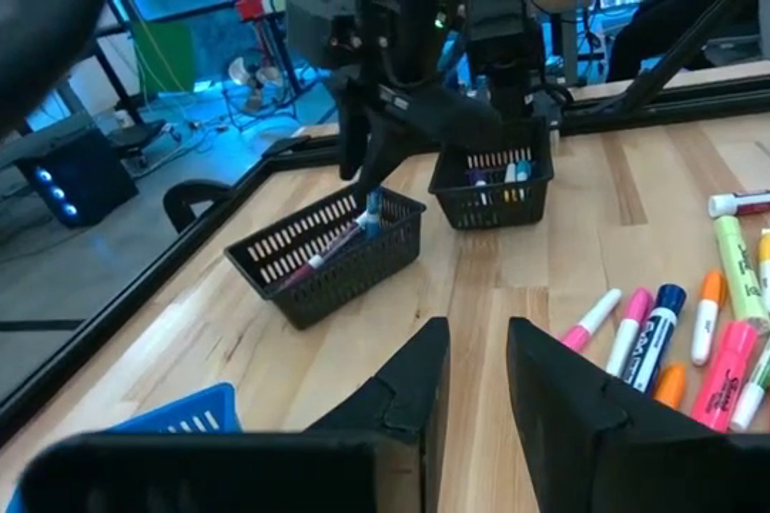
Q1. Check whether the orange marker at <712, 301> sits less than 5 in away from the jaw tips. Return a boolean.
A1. False

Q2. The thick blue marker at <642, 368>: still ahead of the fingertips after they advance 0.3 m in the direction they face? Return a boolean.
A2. False

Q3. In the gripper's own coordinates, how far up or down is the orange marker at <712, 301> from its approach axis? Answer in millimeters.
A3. 74 down

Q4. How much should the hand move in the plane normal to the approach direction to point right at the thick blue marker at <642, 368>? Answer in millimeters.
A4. 108 to the right, 95 down

